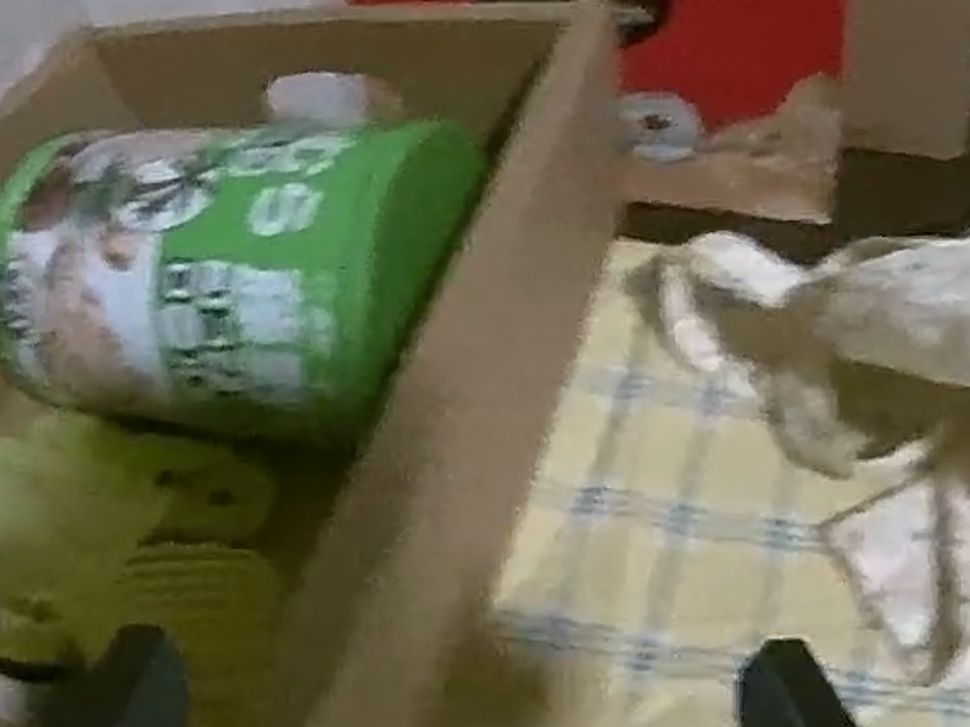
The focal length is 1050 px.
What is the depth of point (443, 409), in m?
0.23
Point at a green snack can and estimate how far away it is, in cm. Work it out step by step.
Pixel: (182, 277)
Edge pixels: (228, 129), (236, 434)
Span in pixels = sqrt((236 - 228)^2 + (434 - 129)^2) = 305 px
True span: about 8.8 cm
Distance from the camera = focal length * true span / span in pixels = 1050 * 8.8 / 305 = 30.3 cm
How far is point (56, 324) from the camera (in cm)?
29.9
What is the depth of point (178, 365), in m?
0.29
